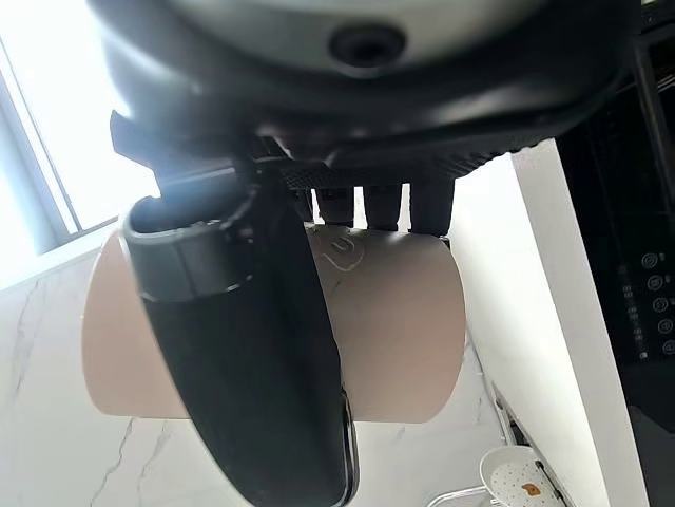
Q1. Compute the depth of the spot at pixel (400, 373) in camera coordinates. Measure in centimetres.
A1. 10.3cm.

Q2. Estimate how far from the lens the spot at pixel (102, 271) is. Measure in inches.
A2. 3.8in.

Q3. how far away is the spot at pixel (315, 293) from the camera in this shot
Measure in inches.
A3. 2.9in.

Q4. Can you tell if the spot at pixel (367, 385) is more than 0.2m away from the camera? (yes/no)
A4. No.

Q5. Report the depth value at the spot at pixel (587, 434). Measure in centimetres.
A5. 31.7cm.

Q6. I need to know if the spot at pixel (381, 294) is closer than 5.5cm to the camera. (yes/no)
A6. No.

